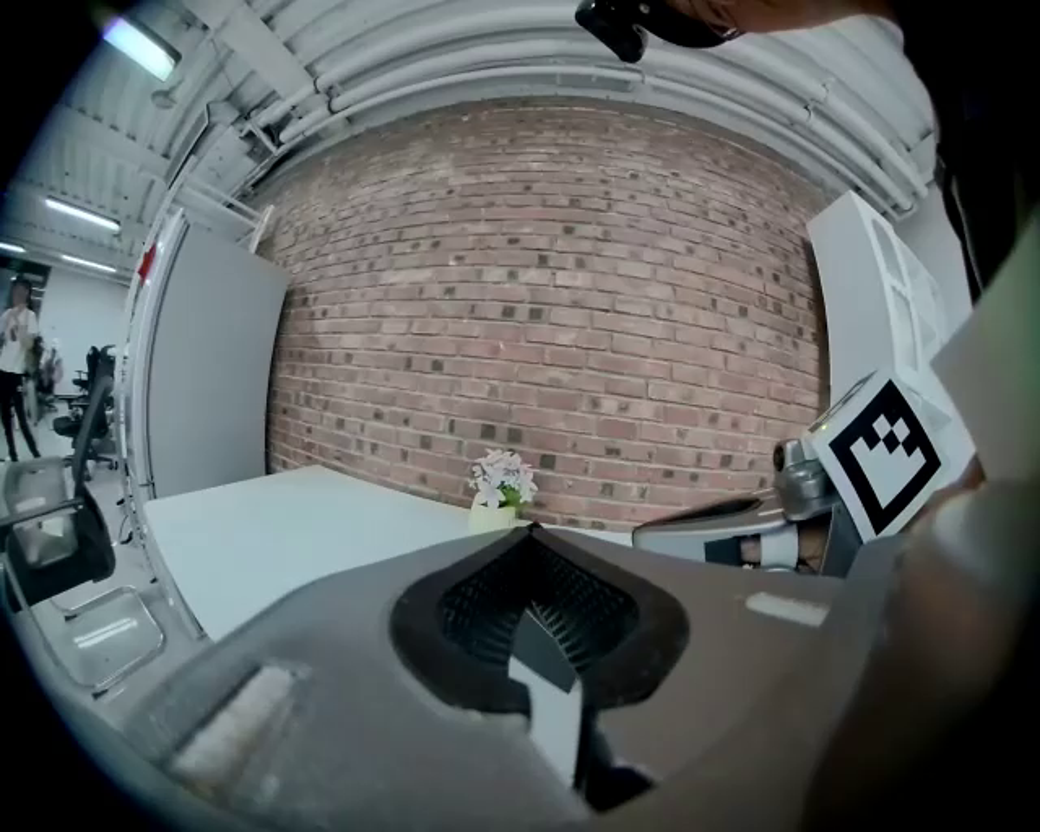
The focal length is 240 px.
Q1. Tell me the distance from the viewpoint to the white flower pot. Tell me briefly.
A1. The depth is 51.1 centimeters.

